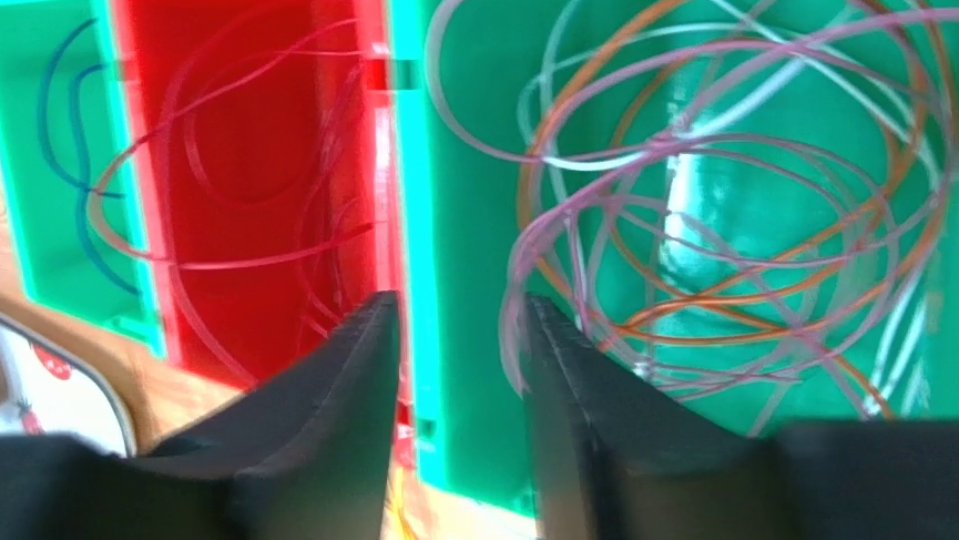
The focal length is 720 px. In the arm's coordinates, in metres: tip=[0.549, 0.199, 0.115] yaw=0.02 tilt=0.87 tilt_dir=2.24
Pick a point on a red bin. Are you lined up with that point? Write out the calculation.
Red bin: pixel (247, 40)
Going straight down, the gripper lands at: (634, 223)
Error right in the image ≈ -0.135 m
Error up in the image ≈ 0.057 m
Image right, in the arm's axes = (cos(yaw), sin(yaw)) = (cos(0.02), sin(0.02)) = (1.000, 0.020)
Image up, in the arm's axes = (-sin(yaw), cos(yaw)) = (-0.020, 1.000)
Move = error right * image right + error up * image up = -0.135 * (1.000, 0.020) + 0.057 * (-0.020, 1.000) = (-0.136, 0.054) m
Target = tip + move = (0.549, 0.199) + (-0.136, 0.054) = (0.413, 0.253) m
Length of the move = sqrt((-0.136)^2 + 0.054^2) = 0.146 m
Lined up (within 0.02 m)? 0.146 >= 0.02, so no
